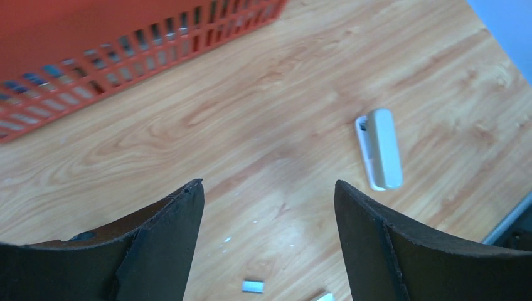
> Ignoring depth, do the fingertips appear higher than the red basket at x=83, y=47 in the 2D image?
nope
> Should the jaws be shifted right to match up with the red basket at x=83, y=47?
nope
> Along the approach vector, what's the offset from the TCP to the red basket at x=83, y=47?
12.4cm
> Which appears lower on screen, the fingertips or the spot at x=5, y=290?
the spot at x=5, y=290
